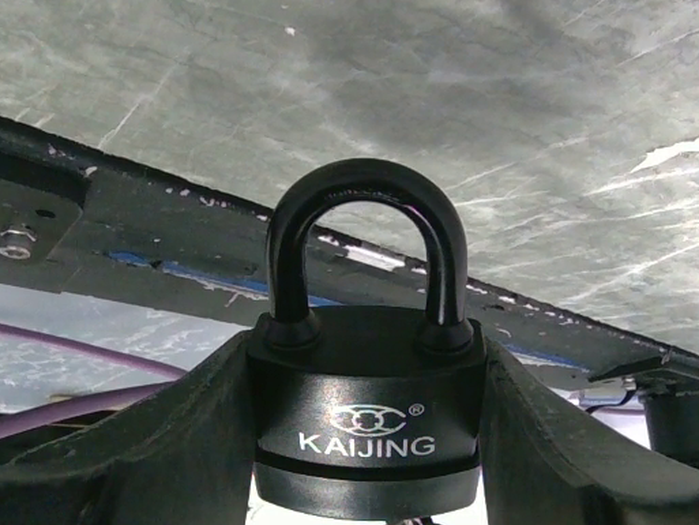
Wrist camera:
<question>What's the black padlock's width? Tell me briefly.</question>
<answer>Looks like 2.1 inches.</answer>
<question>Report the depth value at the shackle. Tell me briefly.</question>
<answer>4.5 inches, roughly.</answer>
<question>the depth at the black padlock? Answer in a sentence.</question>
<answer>That's 5.0 inches.</answer>
